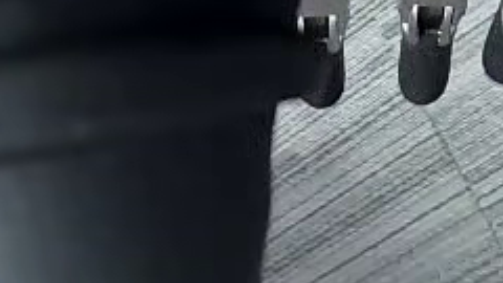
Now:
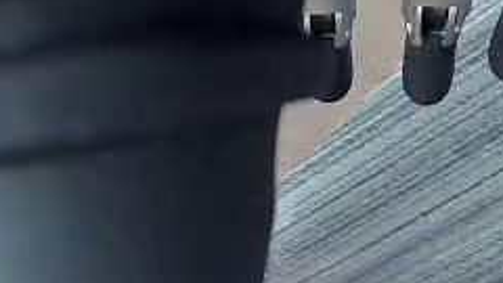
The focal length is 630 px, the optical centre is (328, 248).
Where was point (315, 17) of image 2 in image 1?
on the gripper
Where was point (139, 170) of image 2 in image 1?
on the gripper
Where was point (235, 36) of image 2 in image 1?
on the gripper
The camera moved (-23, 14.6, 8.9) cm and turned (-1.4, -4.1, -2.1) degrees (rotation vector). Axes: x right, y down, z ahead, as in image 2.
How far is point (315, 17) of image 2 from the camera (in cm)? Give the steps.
Match in image 1: it moves with the camera, so can't triangulate
Estimated depth: about 13.4 cm
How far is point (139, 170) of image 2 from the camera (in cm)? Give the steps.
Match in image 1: it moves with the camera, so can't triangulate
Estimated depth: about 4.8 cm
